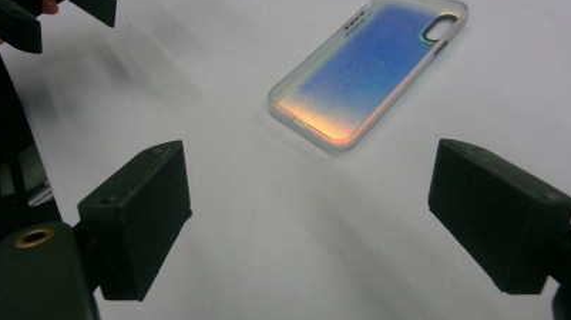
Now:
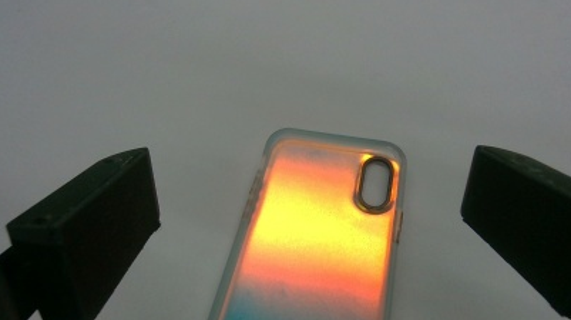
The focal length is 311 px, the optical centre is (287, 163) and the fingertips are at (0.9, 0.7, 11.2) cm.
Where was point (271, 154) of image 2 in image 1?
[377, 0]
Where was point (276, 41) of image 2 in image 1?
out of view
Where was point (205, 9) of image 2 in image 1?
out of view
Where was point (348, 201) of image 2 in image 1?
[416, 35]
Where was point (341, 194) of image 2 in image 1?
[413, 31]
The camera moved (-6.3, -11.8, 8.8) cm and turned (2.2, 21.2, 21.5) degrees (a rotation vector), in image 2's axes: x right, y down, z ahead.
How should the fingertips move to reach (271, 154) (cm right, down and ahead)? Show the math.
Match in image 1: (377, 0)
Lens distortion: small
Corrected for the turn = (377, 0) rotated by (-2.2, -21.2, -21.5) degrees = (199, 15)
Disparity in y = 15 - 154 = -139 px
Pixels from centre = 15 - 163 = -148 px
Depth = (focal length * move down - pixels from centre * move ahead) / disparity = (311 * (-11.8) - (-148) * 8.8) / (-139) = (-3669.8 - (-1302.4)) / (-139) = -2367.4 / (-139) = 17.0 cm
Right of the camera = (x - centre x) * depth / focal length = (271 - 287) * 17.0 / 311 = -0.9 cm
Down from the camera = (y - centre y) * depth / focal length = (154 - 163) * 17.0 / 311 = -0.5 cm
From the fingertips = (right, down, depth) - fingertips = (-0.9, -0.5, 17.0) - (0.9, 0.7, 11.2) = (-1.8, -1.2, 5.8) cm
If I closed now, would that point be between the fingertips? no
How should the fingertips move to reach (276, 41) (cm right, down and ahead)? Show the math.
Match in image 1: out of view, so can't triangulate
Depth by eye ≈ 22.3 cm
Right of the camera = (x - centre x) * depth / focal length = (276 - 287) * 22.3 / 311 = -0.8 cm
Down from the camera = (y - centre y) * depth / focal length = (41 - 163) * 22.3 / 311 = -8.7 cm
From the fingertips = (right, down, depth) - fingertips = (-0.8, -8.7, 22.3) - (0.9, 0.7, 11.2) = (-1.7, -9.4, 11.1) cm
If I closed now, would that point be between the fingertips? no
